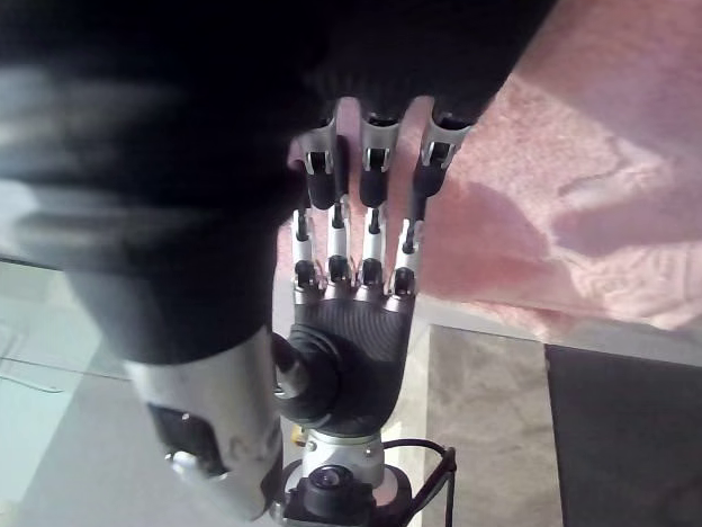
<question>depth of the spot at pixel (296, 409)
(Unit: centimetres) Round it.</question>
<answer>About 20cm</answer>
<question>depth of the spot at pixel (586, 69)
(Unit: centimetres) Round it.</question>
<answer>About 15cm</answer>
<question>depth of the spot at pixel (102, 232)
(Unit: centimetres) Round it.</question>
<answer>About 6cm</answer>
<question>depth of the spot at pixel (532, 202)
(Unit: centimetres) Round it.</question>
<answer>About 22cm</answer>
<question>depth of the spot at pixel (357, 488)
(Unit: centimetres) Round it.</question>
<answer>About 23cm</answer>
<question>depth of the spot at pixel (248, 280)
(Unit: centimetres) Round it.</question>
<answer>About 6cm</answer>
